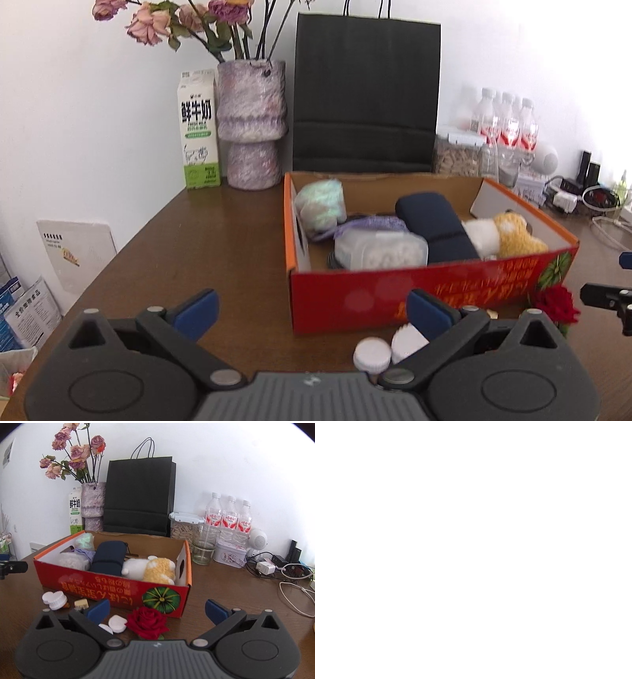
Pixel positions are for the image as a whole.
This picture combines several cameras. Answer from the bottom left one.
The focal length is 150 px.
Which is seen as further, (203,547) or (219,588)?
(203,547)

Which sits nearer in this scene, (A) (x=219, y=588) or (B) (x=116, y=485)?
(A) (x=219, y=588)

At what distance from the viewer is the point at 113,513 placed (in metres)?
0.518

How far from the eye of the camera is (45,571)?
241mm

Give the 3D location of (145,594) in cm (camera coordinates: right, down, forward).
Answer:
(-1.9, 4.5, 22.2)

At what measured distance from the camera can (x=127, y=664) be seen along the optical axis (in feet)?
0.139

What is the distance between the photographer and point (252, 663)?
0.037 metres

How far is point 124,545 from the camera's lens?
32.6cm

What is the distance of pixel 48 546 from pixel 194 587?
585 mm

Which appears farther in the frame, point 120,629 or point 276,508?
point 276,508

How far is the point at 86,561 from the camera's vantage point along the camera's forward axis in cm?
28.5

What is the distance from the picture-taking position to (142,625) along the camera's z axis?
18.8cm

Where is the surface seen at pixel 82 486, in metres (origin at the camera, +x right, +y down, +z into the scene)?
(-0.318, -0.331, 0.488)

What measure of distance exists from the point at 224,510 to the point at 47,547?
0.723 meters

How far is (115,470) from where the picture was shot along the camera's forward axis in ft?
1.472

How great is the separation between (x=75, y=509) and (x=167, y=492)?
1.463 feet

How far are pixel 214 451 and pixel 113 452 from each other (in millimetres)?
440
